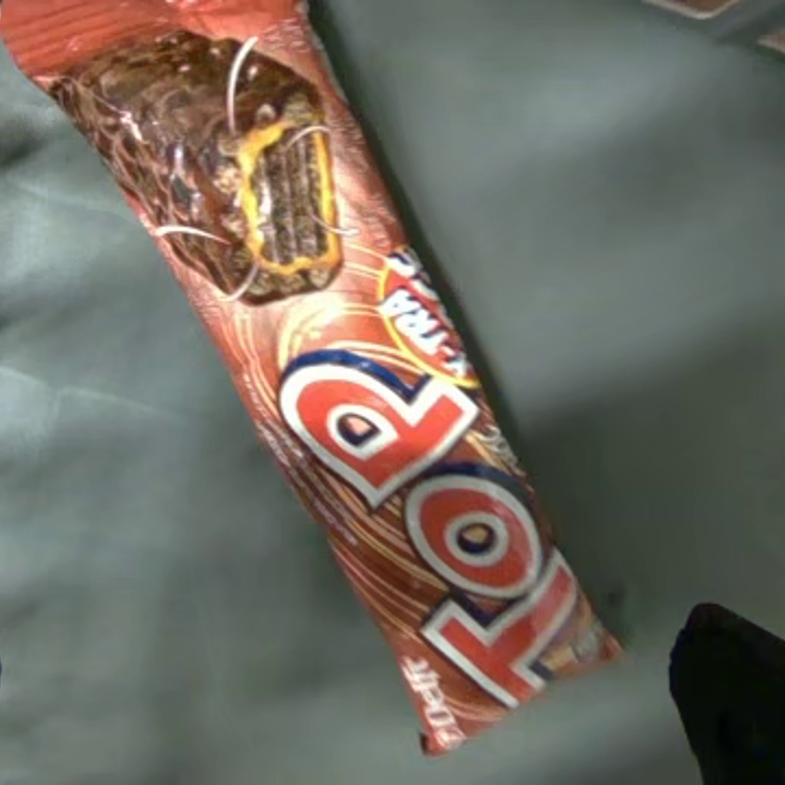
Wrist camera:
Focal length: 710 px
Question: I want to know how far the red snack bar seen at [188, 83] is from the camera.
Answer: It's 117 mm away.

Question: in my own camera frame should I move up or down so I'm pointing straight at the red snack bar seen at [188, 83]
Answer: In the picture, up.

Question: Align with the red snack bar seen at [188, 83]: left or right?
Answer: Easy: left.

